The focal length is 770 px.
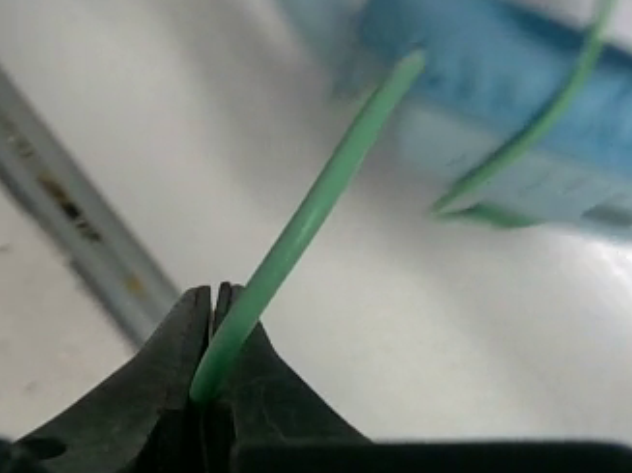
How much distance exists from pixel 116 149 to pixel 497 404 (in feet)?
0.721

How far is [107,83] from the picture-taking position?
1.199ft

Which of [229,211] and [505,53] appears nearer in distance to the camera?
[505,53]

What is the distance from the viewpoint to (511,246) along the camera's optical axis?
37.0 centimetres

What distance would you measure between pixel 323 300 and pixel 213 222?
0.065 meters

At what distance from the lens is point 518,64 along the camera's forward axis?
209 mm

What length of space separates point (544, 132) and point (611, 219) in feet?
0.140

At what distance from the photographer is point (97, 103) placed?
1.201ft

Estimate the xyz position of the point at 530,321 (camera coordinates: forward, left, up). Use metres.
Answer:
(0.372, -0.100, -0.040)

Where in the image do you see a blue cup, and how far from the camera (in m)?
(617,116), 0.214 m

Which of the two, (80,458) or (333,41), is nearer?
(80,458)

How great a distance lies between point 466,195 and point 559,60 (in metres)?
0.044

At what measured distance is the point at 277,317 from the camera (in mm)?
371

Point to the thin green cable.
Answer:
(298,236)

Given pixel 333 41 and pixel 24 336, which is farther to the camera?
pixel 24 336

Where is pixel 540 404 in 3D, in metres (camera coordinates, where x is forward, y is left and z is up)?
(0.374, -0.105, -0.079)

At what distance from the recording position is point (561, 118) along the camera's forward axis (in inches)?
8.31

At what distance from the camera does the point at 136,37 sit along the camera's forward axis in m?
0.364

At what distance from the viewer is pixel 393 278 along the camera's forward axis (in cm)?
37.0
